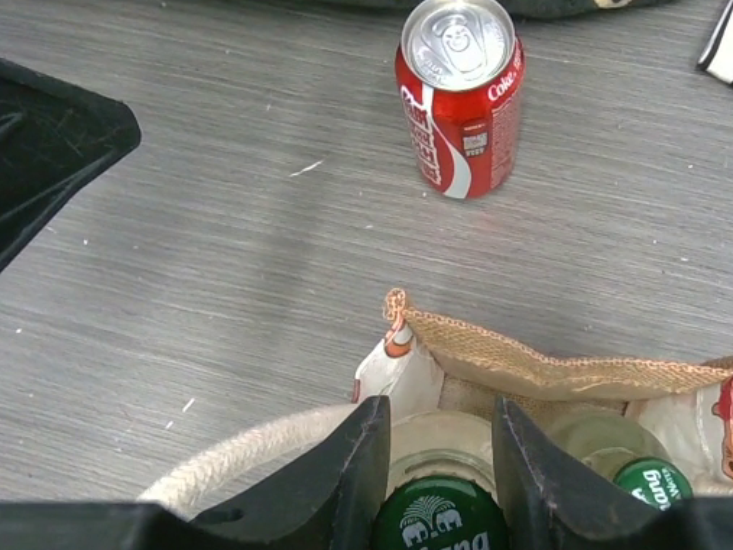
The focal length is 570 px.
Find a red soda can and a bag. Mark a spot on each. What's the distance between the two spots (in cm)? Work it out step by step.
Red soda can: at (459, 55), depth: about 26.6 cm
Bag: at (419, 345), depth: about 22.4 cm
Offset across the image: about 13.7 cm
Depth offset = 26.6 - 22.4 = 4.2 cm
Straight-line distance = sqrt(offset across the image^2 + depth offset^2) = sqrt(13.7^2 + 4.2^2) = 14.3 cm
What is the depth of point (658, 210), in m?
0.37
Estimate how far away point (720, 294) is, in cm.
35.4
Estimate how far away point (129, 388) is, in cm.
36.5
